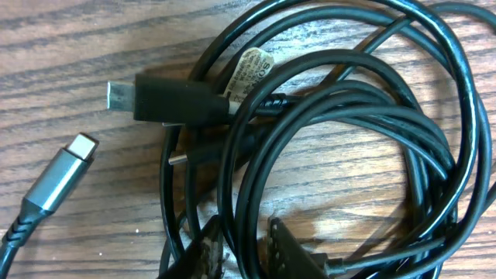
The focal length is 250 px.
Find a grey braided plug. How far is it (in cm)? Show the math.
Location: (58, 174)
Edges: (27, 193), (53, 212)
Apparent size = √((53 − 27)² + (212 − 193)²) = 32 px
Physical size ≈ 1.1 cm
Distance = focal length × physical size ÷ apparent size = 250 × 1.1 ÷ 32 = 8.6 cm
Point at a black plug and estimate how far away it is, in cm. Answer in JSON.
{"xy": [167, 99], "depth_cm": 6.9}
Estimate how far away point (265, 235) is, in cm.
11.5
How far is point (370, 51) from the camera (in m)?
0.096
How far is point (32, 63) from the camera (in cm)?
9.1
